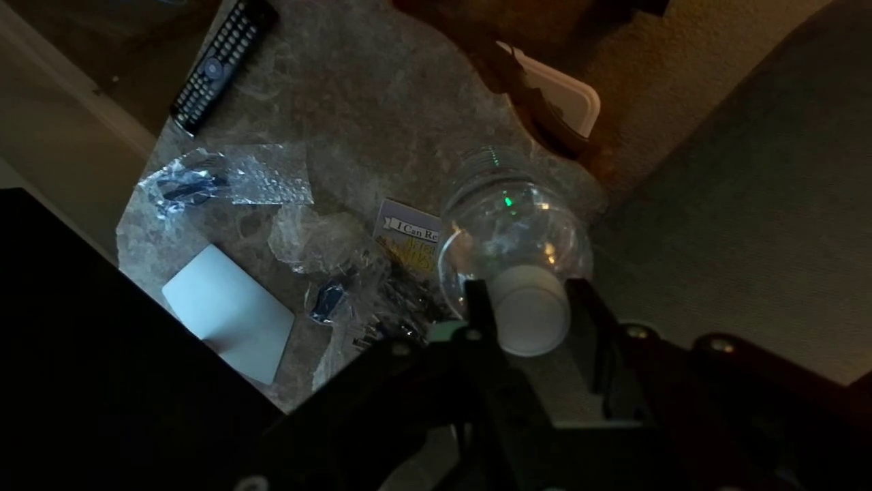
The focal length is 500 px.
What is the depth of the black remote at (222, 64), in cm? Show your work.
Real span ≈ 4.6 cm
Edges: (205, 52), (235, 73)
Span in the image = sqrt((235 - 205)^2 + (73 - 52)^2) = 37 px
Distance = focal length * real span / span in the image = 500 * 4.6 / 37 = 62.2 cm
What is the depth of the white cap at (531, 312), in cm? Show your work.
Real span ≈ 3.0 cm
Edges: (521, 266), (540, 353)
Span in the image = sqrt((540 - 521)^2 + (353 - 266)^2) = 89 px
Distance = focal length * real span / span in the image = 500 * 3.0 / 89 = 16.9 cm
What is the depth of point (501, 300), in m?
0.17
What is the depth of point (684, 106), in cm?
104.5
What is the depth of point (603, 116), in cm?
108.8
